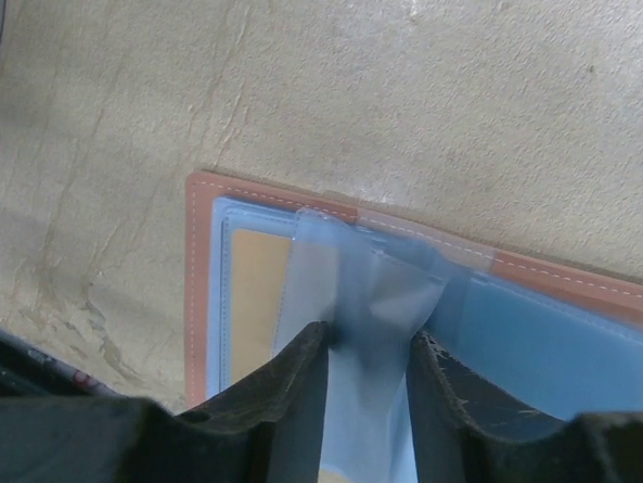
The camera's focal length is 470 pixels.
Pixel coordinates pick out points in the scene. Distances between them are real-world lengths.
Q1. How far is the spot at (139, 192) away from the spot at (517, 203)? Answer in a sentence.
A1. The segment joining the spot at (139, 192) and the spot at (517, 203) has a length of 5.1 in.

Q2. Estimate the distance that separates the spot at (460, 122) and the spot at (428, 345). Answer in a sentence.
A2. Measured in 3D, the distance from the spot at (460, 122) to the spot at (428, 345) is 2.4 in.

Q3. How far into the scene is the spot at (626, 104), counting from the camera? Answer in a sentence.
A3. The range from the camera to the spot at (626, 104) is 4.2 in.

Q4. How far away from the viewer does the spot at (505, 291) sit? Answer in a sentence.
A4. The scene depth at the spot at (505, 291) is 5.1 in.

